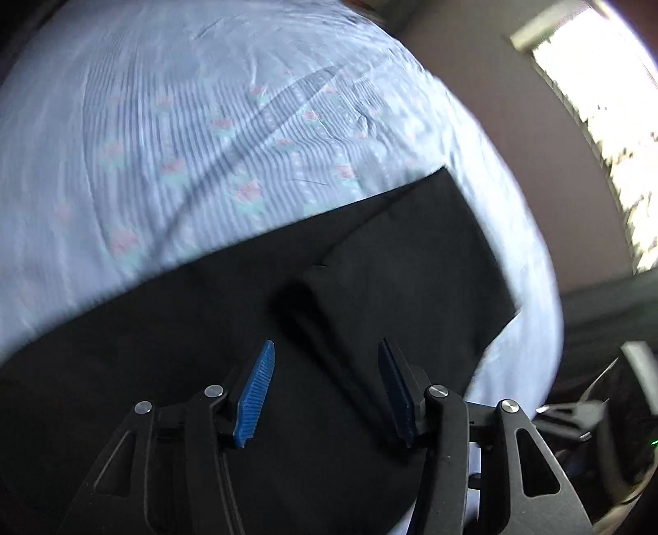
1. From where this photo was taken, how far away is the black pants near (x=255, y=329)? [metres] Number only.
0.143
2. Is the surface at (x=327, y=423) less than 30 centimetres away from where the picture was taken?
yes
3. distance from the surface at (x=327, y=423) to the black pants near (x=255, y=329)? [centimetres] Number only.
7.7
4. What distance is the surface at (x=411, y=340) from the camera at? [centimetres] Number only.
19.5
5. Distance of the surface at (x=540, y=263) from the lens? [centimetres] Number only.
41.8
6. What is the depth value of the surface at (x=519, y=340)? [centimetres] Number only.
28.7
